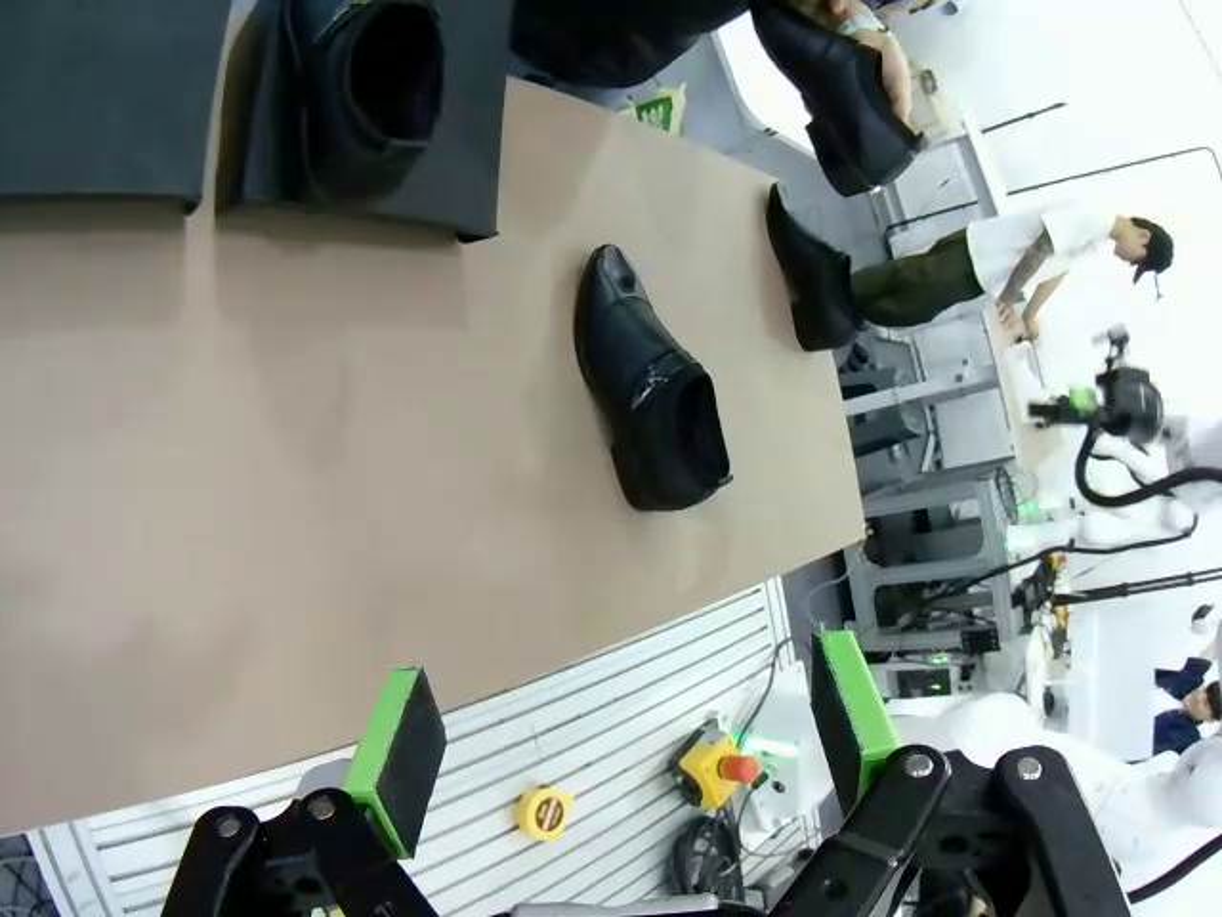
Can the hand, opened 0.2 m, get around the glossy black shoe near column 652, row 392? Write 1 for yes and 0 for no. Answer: 1
